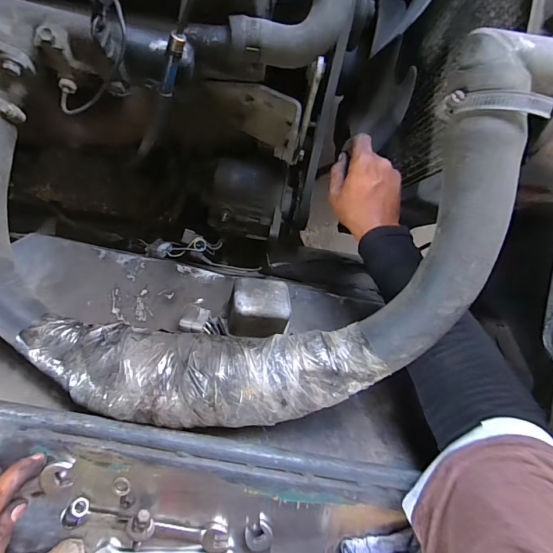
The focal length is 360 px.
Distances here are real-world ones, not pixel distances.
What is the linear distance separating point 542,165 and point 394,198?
154 mm

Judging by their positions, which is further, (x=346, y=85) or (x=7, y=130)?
(x=346, y=85)

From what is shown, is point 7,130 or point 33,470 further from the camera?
point 7,130

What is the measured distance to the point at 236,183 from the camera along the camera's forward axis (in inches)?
21.06

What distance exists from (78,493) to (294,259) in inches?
16.75

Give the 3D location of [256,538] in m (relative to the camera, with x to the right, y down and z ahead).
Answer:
(-0.019, 0.233, 0.328)

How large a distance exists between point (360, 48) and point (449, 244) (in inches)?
17.40

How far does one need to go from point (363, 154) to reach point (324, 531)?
15.50 inches

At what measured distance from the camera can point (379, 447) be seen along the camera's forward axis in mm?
394

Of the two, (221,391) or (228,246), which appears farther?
(228,246)

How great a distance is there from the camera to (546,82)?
0.902 feet

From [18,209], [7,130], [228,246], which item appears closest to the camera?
[7,130]

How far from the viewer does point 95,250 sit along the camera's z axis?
1.586 feet

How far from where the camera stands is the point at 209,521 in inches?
13.23

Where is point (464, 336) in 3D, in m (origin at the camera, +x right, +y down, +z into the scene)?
(0.175, 0.056, 0.357)

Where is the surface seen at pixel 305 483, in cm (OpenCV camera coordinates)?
(2.5, 18.6, 33.4)

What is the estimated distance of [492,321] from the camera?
1.859ft

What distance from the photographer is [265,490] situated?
12.99 inches

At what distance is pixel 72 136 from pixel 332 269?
1.446 feet

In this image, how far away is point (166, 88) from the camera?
35.4 centimetres

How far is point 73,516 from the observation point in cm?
31.1

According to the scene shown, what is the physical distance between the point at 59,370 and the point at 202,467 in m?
0.157

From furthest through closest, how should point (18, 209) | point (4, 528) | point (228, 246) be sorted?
1. point (18, 209)
2. point (228, 246)
3. point (4, 528)
